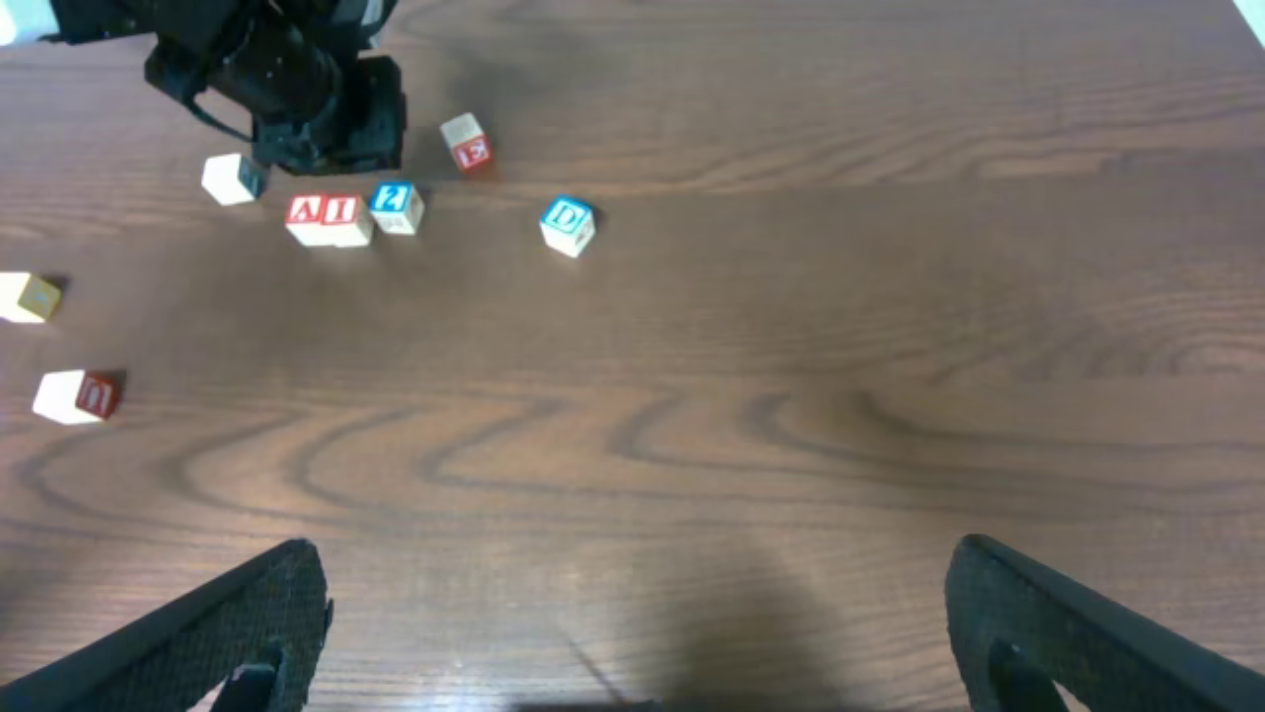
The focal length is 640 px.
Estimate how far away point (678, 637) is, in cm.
39.2
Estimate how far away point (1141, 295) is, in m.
0.460
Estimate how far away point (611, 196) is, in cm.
53.5
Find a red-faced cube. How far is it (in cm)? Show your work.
Position in the image: (467, 141)
Endpoints: (455, 118), (479, 166)
Size in the image = √((479 − 455)² + (166 − 118)²) = 54 px
Real size ≈ 4.3 cm
Depth = focal length × real size / size in the image = 640 × 4.3 / 54 = 51.0 cm
